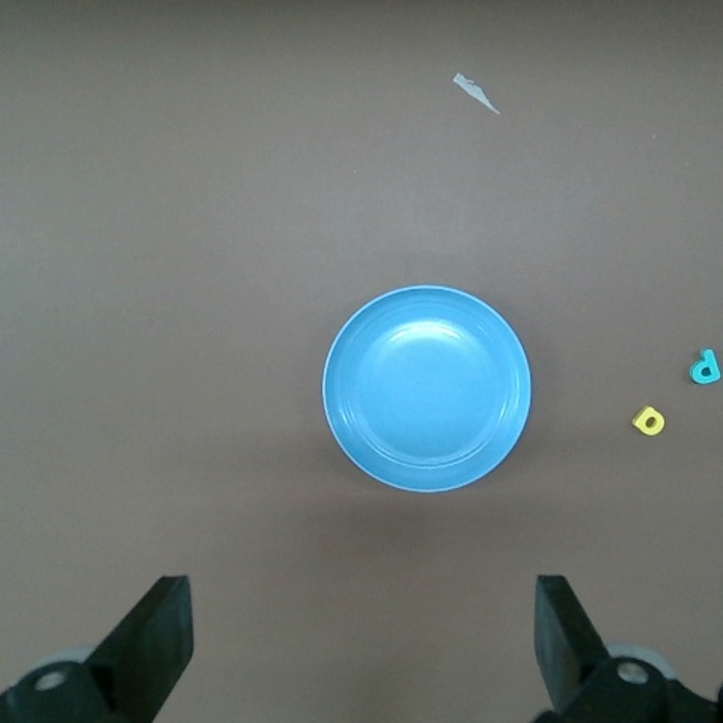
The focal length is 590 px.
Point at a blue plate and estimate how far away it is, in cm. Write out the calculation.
Pixel: (425, 369)
Opposite edges: (324, 389), (530, 389)
Apparent span = 530 - 324 = 206 px
Physical span ~ 19.6 cm
Distance = focal length * physical span / apparent span = 590 * 19.6 / 206 = 56.1 cm
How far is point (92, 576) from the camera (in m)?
0.61
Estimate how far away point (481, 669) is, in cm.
60.0
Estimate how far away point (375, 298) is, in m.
0.57
